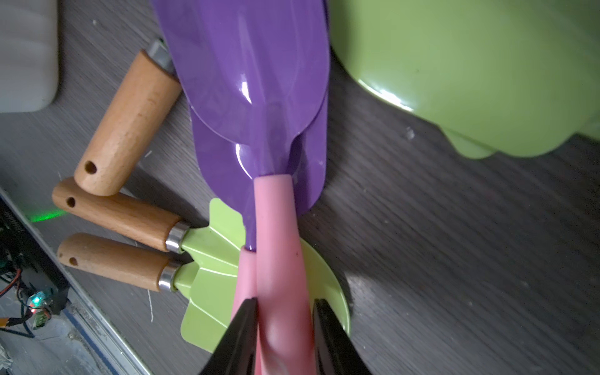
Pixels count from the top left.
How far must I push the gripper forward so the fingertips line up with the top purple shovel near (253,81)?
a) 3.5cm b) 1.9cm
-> a) 3.5cm
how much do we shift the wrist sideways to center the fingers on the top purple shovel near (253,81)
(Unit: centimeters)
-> 1.6cm to the left
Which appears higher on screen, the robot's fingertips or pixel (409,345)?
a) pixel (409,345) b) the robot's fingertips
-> b) the robot's fingertips
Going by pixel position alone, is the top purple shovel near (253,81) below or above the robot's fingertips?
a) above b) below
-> a) above
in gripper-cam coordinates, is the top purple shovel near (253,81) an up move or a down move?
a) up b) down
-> a) up
